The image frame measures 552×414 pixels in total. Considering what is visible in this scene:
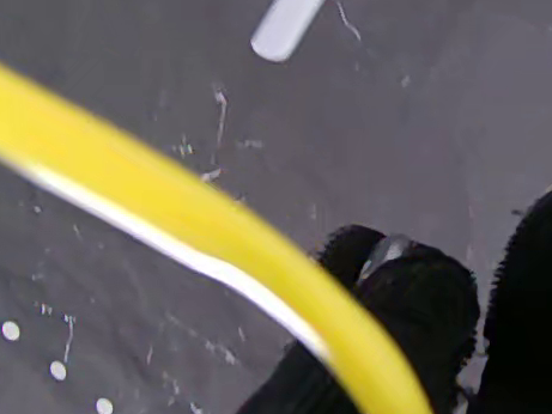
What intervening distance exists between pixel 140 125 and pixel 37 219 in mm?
141

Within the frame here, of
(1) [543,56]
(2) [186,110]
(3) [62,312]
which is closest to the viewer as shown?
(1) [543,56]

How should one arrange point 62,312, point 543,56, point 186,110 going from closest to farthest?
1. point 543,56
2. point 186,110
3. point 62,312

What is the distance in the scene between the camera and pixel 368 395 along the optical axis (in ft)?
0.29

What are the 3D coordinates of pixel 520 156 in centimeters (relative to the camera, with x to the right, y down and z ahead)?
(18.5, -4.1, 47.7)

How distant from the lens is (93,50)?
59.2 centimetres

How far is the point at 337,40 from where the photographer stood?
513 mm

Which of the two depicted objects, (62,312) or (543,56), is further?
(62,312)

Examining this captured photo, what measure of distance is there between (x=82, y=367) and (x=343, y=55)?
1.301 feet

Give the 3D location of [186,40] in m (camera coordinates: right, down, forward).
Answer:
(-0.064, -0.129, 0.560)

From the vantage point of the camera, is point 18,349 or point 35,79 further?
point 18,349

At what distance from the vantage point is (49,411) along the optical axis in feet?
2.33

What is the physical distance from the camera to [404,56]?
49.5 cm

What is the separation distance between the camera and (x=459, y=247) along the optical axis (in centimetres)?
51.3

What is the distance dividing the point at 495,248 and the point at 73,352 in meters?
0.42

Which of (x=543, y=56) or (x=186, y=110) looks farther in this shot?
(x=186, y=110)

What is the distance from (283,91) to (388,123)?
8.7cm

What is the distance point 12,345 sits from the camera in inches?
27.76

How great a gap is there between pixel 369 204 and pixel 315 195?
4.6 cm

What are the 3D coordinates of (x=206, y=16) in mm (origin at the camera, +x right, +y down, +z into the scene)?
(-48, -146, 549)

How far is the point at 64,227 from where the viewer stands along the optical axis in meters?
0.65

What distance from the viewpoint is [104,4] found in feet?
1.90

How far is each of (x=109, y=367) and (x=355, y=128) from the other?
341 mm
